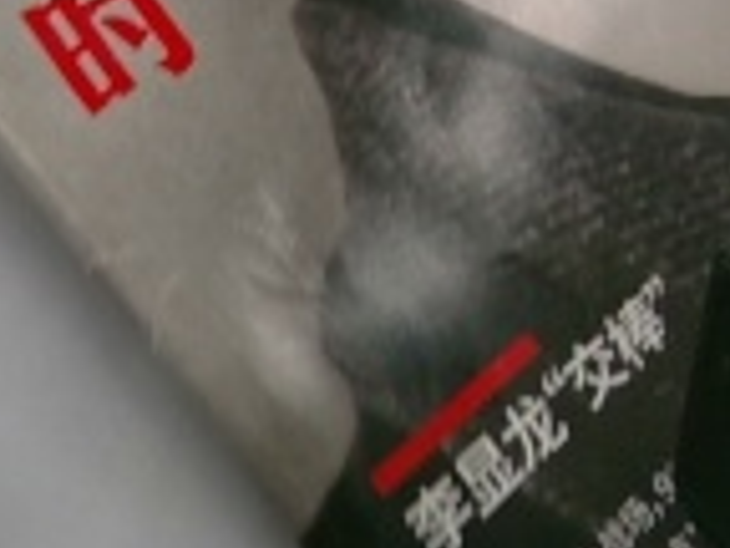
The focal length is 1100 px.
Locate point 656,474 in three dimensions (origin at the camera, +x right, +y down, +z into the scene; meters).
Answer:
(0.037, 0.026, 0.152)

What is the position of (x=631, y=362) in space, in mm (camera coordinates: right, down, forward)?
(34, 12, 157)

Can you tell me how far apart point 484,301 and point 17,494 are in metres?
0.07

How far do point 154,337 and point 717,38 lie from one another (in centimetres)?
10.4

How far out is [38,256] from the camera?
14.6cm

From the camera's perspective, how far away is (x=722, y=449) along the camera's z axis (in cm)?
10.2

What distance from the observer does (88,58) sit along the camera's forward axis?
131 mm

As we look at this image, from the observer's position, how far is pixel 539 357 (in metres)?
0.15

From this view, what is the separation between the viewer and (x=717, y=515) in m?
0.10

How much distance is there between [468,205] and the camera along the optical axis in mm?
156

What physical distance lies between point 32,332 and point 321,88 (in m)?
0.05

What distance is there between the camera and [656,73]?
178mm

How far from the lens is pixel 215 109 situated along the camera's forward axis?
0.455 ft

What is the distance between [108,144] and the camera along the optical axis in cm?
13.1

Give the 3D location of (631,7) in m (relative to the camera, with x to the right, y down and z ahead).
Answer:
(0.039, -0.040, 0.180)

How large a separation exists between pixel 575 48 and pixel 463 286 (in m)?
0.04

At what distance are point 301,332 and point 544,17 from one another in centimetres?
6.4
